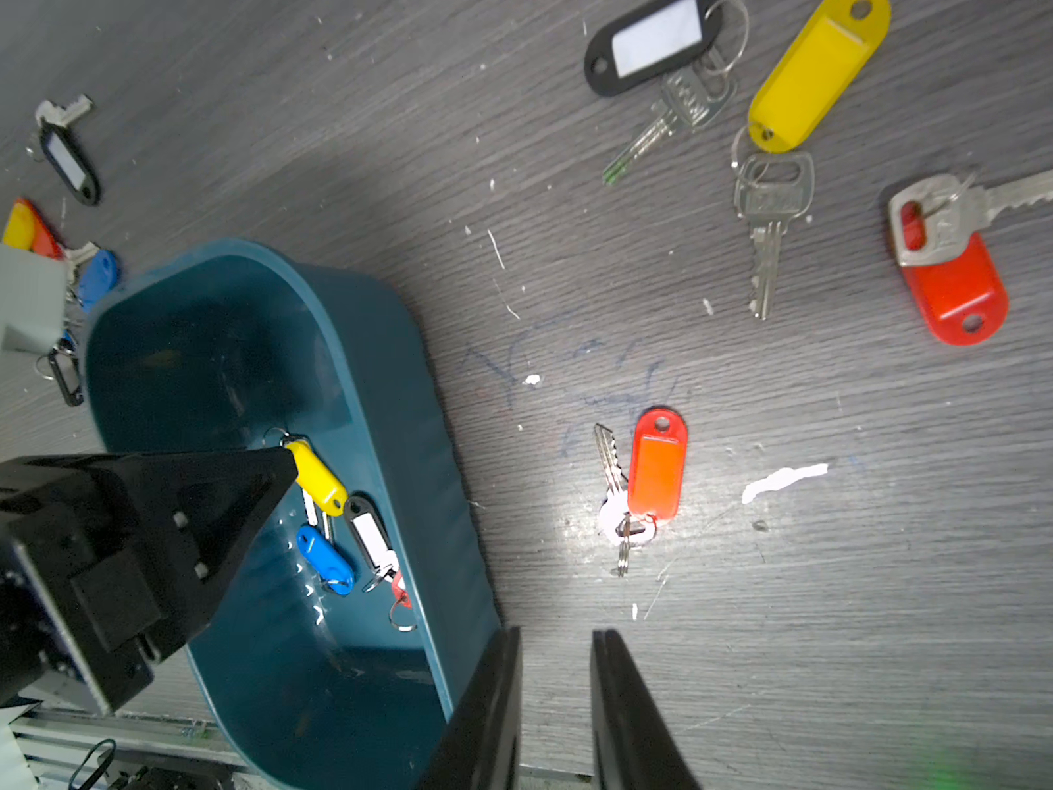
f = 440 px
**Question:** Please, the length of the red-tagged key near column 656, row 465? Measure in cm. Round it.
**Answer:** 5cm

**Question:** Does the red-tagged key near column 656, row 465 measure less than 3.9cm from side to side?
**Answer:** yes

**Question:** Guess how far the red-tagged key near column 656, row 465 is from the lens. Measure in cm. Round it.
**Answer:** 19cm

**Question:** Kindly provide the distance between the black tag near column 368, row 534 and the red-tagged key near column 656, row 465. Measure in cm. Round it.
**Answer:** 17cm

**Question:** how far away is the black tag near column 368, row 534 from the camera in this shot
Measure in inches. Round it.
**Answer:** 10in

